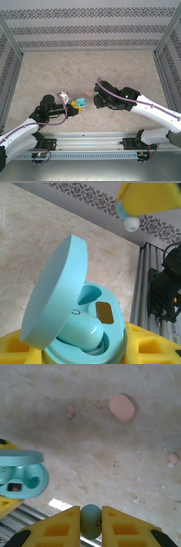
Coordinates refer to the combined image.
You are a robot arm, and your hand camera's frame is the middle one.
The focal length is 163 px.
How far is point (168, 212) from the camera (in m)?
0.623
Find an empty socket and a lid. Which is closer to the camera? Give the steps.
Empty socket: at (88, 294), depth ≈ 10.6 cm
Lid: at (56, 295), depth ≈ 4.9 cm
Comparison: 4.9 < 10.6
Closer to the camera: lid
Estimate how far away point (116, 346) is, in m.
0.066
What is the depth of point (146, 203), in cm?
11.2
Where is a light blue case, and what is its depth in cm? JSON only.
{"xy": [115, 345], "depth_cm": 6.6}
